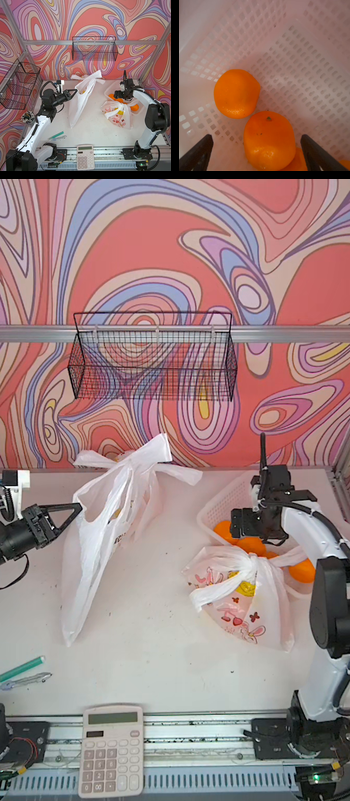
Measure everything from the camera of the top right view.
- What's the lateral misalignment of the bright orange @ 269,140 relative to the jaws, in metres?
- Should be 0.015 m to the right.
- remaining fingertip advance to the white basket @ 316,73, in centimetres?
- 9.9 cm forward.
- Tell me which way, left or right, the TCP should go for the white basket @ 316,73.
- It's right for the white basket @ 316,73.
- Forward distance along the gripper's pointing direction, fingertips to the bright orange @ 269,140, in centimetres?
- I'd say 1.3 cm.
